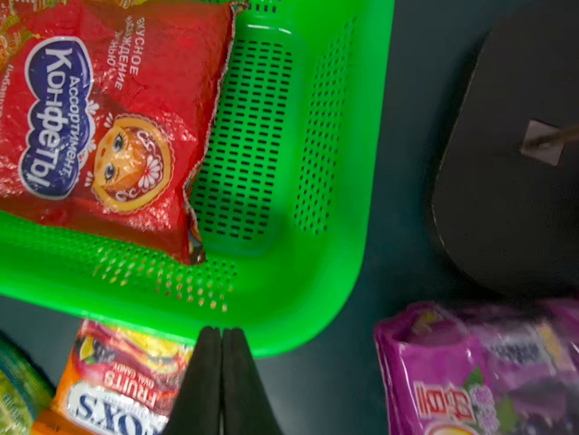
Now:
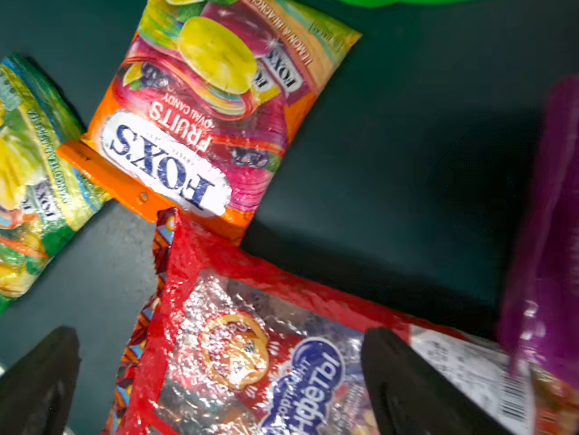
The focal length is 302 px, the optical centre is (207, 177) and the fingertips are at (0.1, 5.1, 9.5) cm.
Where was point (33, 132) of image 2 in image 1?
[8, 417]
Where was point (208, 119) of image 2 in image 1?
[151, 380]
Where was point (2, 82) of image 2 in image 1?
out of view
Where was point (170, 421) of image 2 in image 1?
out of view
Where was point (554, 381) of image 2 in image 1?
out of view
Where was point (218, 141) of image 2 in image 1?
[162, 396]
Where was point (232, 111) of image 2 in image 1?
[167, 371]
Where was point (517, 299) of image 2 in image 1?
out of view
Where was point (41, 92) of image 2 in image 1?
[12, 367]
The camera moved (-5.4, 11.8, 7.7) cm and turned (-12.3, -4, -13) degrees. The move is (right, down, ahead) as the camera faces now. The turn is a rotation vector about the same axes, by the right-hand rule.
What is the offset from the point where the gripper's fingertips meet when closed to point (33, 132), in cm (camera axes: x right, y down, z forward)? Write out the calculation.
In image 1: (8, 417)
Lens distortion: small, but non-square pixels can throw off triangulation
Estimated depth: about 21.6 cm
Right of the camera: about -12.5 cm
Down from the camera: about -3.0 cm
From the fingertips = (right, down, depth) - fingertips = (-12.5, -3.0, 21.6) - (0.1, 5.1, 9.5) = (-12.6, -8.1, 12.1) cm
Between the fingers? no
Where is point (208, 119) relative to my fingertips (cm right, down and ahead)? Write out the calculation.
In image 1: (151, 380)
Lens distortion: small, but non-square pixels can throw off triangulation
Estimated depth: about 19.0 cm
Right of the camera: about 0.0 cm
Down from the camera: about -3.4 cm
From the fingertips = (right, down, depth) - fingertips = (0.0, -3.4, 19.0) - (0.1, 5.1, 9.5) = (-0.1, -8.5, 9.5) cm
Between the fingers? no
